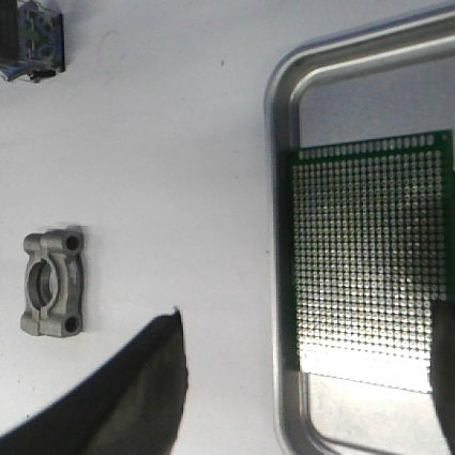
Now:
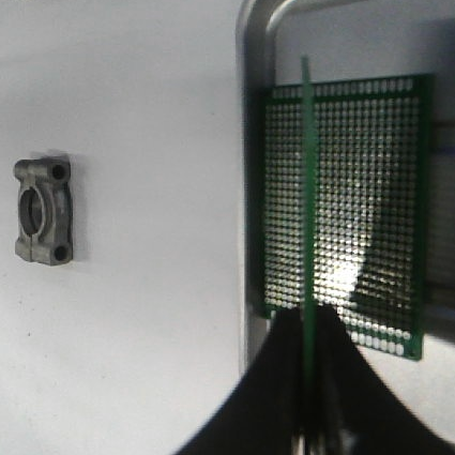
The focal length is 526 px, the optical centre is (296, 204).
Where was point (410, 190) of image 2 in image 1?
[439, 233]
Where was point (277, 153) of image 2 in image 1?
[305, 208]
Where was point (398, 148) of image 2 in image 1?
[424, 196]
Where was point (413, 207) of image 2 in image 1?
[443, 249]
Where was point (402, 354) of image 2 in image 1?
hidden
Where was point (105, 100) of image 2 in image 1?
[124, 171]
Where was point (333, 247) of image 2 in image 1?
[365, 293]
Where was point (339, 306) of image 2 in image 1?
[375, 350]
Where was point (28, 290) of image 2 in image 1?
[30, 368]
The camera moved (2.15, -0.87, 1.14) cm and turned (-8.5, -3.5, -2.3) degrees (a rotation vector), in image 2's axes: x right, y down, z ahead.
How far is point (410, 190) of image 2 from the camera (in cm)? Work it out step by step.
Same point in image 1: (439, 233)
Lens distortion: small
Corrected for the turn = (439, 233) rotated by (8.5, 3.5, 2.3) degrees = (475, 161)
Shift in x = 475 - 410 = 65 px
Pixels from centre = 475 - 296 = 179 px
Depth = (focal length * move right - pixels from centre * move ahead) / shift = (526 * 2.15 - 179 * 1.14) / 65 = (1130.9 - 204.06) / 65 = 926.84 / 65 = 14.3 cm
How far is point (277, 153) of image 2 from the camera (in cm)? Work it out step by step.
Same point in image 1: (305, 208)
Lens distortion: small
Corrected for the turn = (305, 208) rotated by (8.5, 3.5, 2.3) degrees = (339, 130)
Shift in x = 339 - 277 = 62 px
Pixels from centre = 339 - 296 = 43 px
Depth = (focal length * move right - pixels from centre * move ahead) / shift = (526 * 2.15 - 43 * 1.14) / 62 = (1130.9 - 49.02) / 62 = 1081.88 / 62 = 17.4 cm
